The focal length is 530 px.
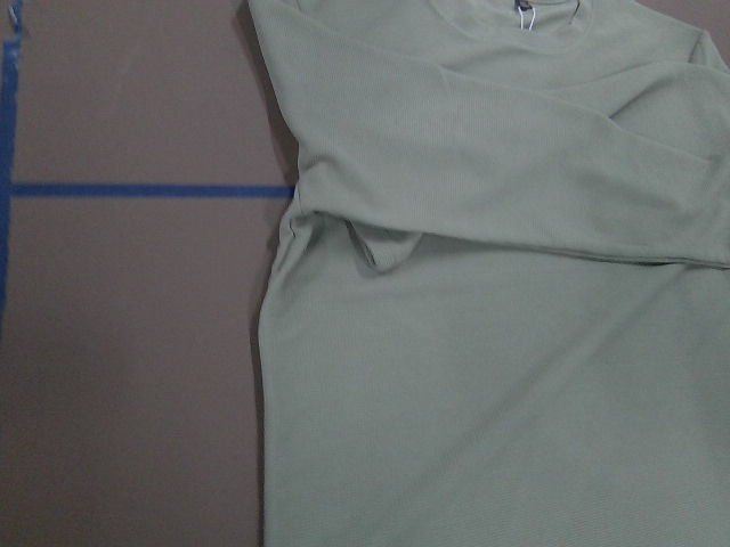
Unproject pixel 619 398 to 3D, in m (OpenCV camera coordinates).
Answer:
(0.202, 0.097, 0.421)

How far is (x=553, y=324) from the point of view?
0.422 meters

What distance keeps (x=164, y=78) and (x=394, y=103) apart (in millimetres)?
176

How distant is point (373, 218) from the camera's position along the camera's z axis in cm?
37.5

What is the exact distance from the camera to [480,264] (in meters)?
0.418

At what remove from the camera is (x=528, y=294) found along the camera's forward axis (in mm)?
424

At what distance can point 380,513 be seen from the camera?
0.336 m

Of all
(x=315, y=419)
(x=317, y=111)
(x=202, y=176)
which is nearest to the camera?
(x=315, y=419)

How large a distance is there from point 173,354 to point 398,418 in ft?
0.499

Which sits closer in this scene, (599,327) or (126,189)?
(126,189)

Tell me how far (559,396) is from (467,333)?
0.087 meters

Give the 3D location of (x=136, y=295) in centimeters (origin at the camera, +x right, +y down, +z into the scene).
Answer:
(-14.3, 1.2, 33.1)

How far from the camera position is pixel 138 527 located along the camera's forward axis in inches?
11.64

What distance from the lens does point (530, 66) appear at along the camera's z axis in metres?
0.498

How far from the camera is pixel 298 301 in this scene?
1.184ft

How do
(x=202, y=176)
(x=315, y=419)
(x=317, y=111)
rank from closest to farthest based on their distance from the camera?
(x=315, y=419) < (x=202, y=176) < (x=317, y=111)

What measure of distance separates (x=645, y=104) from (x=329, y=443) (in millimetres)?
458

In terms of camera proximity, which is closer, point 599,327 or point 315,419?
point 315,419

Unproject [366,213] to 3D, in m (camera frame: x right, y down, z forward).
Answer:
(0.001, -0.045, 0.375)

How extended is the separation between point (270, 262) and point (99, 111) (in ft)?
0.502

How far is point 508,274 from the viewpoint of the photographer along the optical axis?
1.387ft

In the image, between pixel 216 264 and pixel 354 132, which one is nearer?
pixel 216 264

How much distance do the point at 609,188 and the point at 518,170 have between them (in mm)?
98
